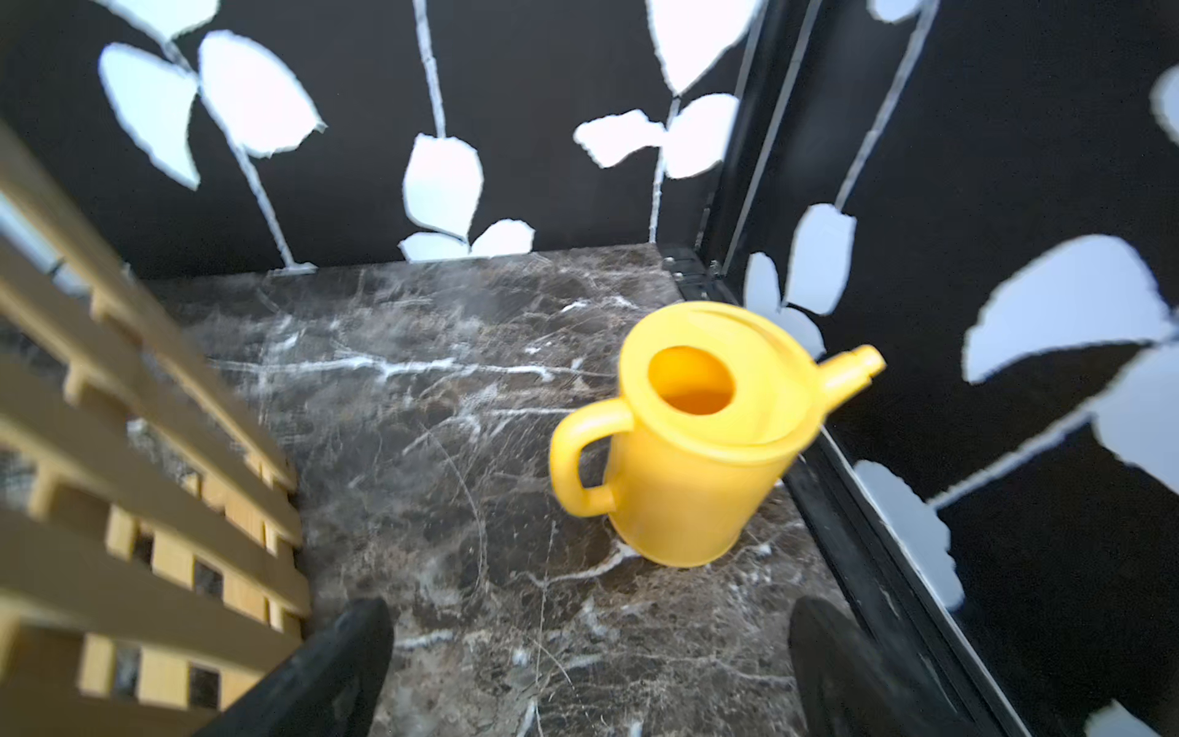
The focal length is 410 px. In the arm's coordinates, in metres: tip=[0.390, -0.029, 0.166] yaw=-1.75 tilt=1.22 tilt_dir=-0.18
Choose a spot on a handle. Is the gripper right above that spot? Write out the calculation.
Handle: pixel (608, 418)
Spot straight below the gripper: (578, 714)
Error right in the picture ≈ 0.011 m
Error up in the picture ≈ 0.091 m
Picture right, in the arm's axes = (cos(yaw), sin(yaw)) = (cos(-1.75), sin(-1.75)) = (-0.178, -0.984)
Picture up, in the arm's axes = (-sin(yaw), cos(yaw)) = (0.984, -0.178)
Move = error right · picture right + error up · picture up = 0.011 · (-0.178, -0.984) + 0.091 · (0.984, -0.178) = (0.088, -0.027) m
New position = tip + move = (0.390, -0.029) + (0.088, -0.027) = (0.478, -0.056) m
Length of the move = √(0.088² + (-0.027)²) = 0.092 m
Lined up (within 0.02 m)? 0.092 ≥ 0.02, so no
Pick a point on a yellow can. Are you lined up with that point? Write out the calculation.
Yellow can: pixel (726, 397)
Spot straight below the gripper: (578, 714)
Error right in the picture ≈ 0.068 m
Error up in the picture ≈ 0.102 m
Picture right, in the arm's axes = (cos(yaw), sin(yaw)) = (cos(-1.75), sin(-1.75)) = (-0.178, -0.984)
Picture up, in the arm's axes = (-sin(yaw), cos(yaw)) = (0.984, -0.178)
Move = error right · picture right + error up · picture up = 0.068 · (-0.178, -0.984) + 0.102 · (0.984, -0.178) = (0.088, -0.085) m
New position = tip + move = (0.390, -0.029) + (0.088, -0.085) = (0.478, -0.114) m
Length of the move = √(0.088² + (-0.085)²) = 0.122 m
Lined up (within 0.02 m)? 0.122 ≥ 0.02, so no
